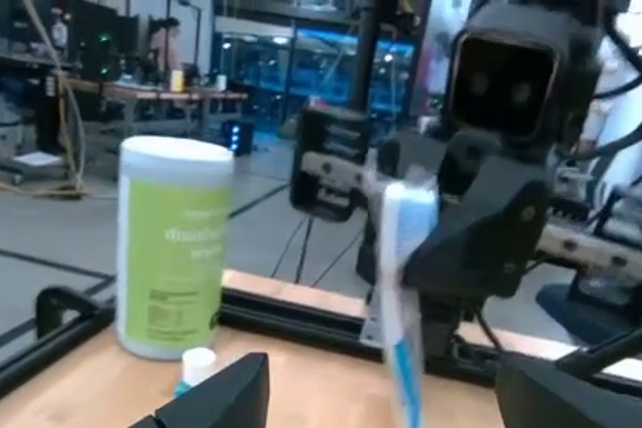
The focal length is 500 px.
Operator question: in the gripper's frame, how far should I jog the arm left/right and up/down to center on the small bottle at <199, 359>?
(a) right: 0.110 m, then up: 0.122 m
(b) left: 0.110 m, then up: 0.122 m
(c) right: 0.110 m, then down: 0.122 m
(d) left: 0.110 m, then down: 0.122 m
(d) left: 0.110 m, then down: 0.122 m
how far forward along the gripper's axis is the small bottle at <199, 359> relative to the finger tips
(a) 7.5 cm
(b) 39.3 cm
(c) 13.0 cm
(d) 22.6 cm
(d) 22.6 cm
